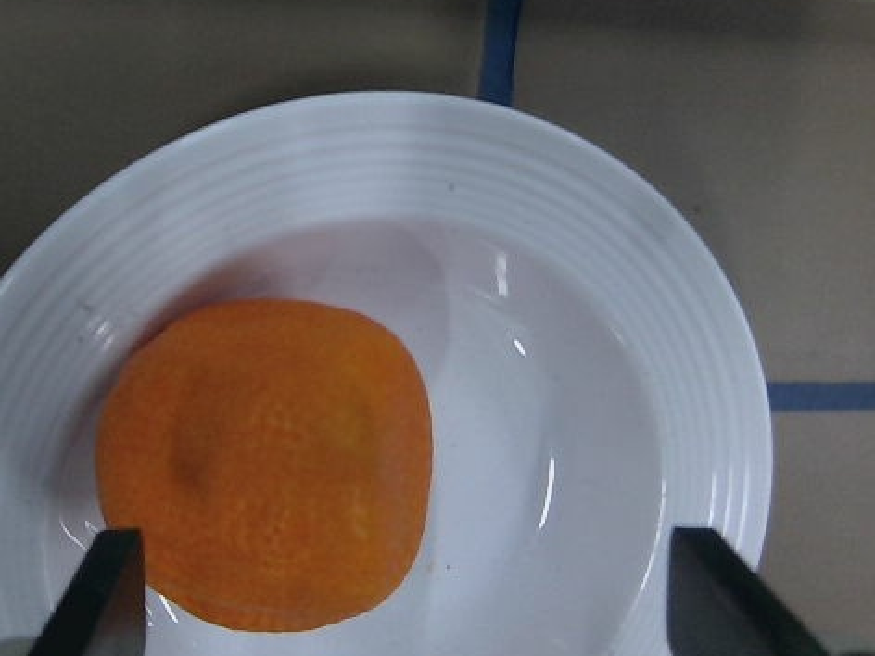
(1) If I'm the end effector, what's the offset to the plate at (x=571, y=323) from my fingertips? In millimetres, please. A rough figure will do. Positive means right and up and forward.
Solution: [+57, +25, +90]
(2) The orange is the target. How far do I shift sideways and vertically to align? In millimetres, please. A rough figure will do. Count right and up as positive.
Solution: [-27, +9]
(3) Work out how far the orange is from the camera's viewpoint. In millimetres, please. A rough figure will do.
Solution: 195
